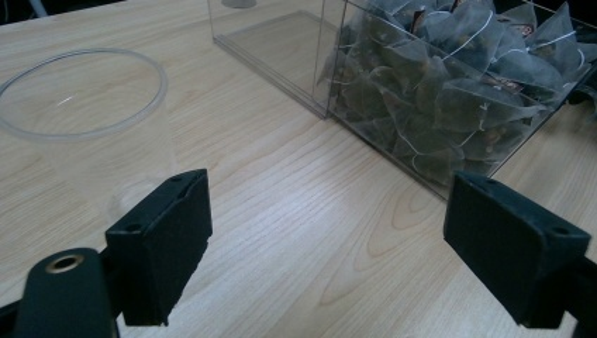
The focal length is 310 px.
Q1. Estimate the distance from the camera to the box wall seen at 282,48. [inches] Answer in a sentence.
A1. From the viewpoint of this photo, the box wall seen at 282,48 is 10.9 inches away.

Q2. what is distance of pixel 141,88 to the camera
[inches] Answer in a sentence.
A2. The distance from the camera to pixel 141,88 comes out to 6.5 inches.

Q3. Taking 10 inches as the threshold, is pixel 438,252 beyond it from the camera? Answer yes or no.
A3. no

